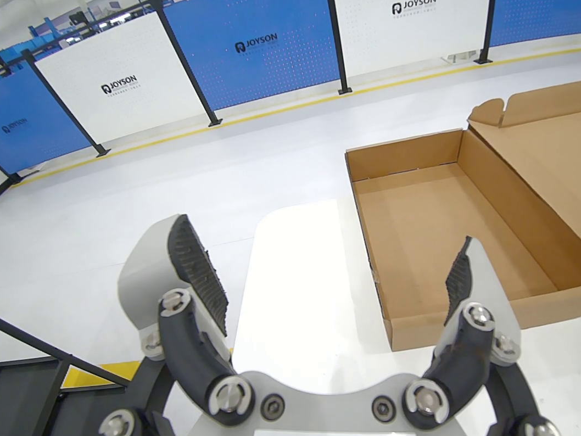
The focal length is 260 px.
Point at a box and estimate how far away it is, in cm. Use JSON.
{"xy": [429, 191], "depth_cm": 44.3}
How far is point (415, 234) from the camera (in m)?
0.385
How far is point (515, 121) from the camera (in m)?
0.439
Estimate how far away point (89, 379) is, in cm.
103.1
